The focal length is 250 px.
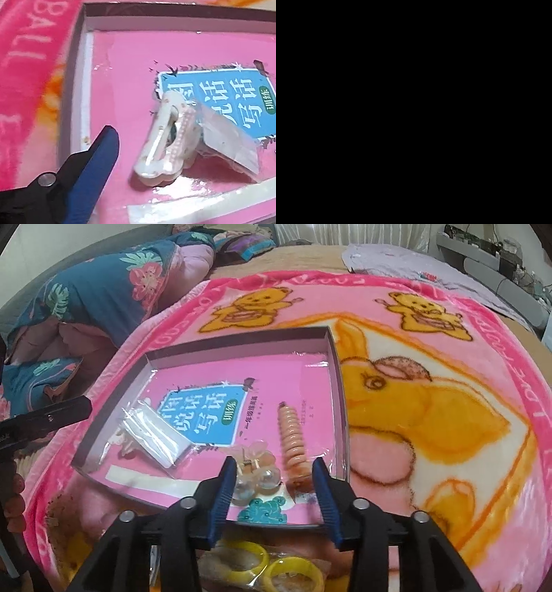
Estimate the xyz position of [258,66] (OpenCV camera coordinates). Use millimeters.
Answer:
(137, -49, 260)

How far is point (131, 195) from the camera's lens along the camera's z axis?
0.19 m

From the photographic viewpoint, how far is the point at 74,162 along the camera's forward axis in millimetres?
97

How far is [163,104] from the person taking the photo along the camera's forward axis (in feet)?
0.66

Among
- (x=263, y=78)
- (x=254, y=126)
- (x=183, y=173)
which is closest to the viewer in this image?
(x=183, y=173)

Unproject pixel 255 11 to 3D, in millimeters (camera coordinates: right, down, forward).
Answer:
(141, -122, 265)

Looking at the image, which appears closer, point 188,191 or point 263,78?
point 188,191

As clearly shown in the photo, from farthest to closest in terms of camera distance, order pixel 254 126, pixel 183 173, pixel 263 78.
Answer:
pixel 263 78 → pixel 254 126 → pixel 183 173

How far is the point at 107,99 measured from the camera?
233 mm

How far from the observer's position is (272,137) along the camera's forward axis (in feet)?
0.71

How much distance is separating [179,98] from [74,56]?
102mm

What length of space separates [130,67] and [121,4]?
0.227ft

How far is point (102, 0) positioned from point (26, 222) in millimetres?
292

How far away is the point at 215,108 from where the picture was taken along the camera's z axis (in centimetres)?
22.9

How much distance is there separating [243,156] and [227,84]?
0.09 meters

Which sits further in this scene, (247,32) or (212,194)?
(247,32)

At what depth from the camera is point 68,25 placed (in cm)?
27.6

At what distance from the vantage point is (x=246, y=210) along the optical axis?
0.601 feet

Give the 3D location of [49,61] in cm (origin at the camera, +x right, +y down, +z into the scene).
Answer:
(-9.5, -4.9, 25.1)

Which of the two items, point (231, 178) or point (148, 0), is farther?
point (148, 0)

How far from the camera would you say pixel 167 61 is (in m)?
0.26

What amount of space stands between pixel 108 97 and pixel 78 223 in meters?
0.16

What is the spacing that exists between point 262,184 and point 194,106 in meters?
0.09
